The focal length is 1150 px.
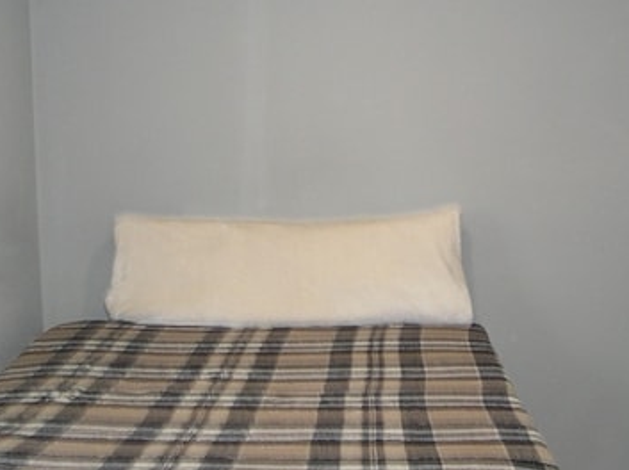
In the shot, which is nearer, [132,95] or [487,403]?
[487,403]

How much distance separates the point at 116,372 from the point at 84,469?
76 centimetres

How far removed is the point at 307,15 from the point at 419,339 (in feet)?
3.95

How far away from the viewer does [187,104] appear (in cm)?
395

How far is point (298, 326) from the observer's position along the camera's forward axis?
3.61m

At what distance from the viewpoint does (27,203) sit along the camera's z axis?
3906mm

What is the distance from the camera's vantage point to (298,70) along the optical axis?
391cm

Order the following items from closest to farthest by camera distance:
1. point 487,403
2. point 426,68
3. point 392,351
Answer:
point 487,403 → point 392,351 → point 426,68

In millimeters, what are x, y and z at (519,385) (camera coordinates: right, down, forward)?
(716, 526, 3994)

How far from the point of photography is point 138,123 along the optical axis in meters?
3.97

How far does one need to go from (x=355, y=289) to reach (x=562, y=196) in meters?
0.81

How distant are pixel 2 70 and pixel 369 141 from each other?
1223mm

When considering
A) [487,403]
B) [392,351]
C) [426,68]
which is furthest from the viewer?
[426,68]

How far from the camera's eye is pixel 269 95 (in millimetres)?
3930

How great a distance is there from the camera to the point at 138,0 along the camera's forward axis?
3923mm

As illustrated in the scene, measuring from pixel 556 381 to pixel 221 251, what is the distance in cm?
126

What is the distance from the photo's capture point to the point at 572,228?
12.8ft

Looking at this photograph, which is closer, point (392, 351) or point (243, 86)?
point (392, 351)

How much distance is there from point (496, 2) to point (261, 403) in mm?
1731

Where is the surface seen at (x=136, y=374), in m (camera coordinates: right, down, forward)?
(-0.48, 0.38, 3.12)

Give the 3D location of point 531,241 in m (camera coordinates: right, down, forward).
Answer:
(0.75, 0.02, 3.92)

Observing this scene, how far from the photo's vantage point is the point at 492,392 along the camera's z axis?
9.43 feet
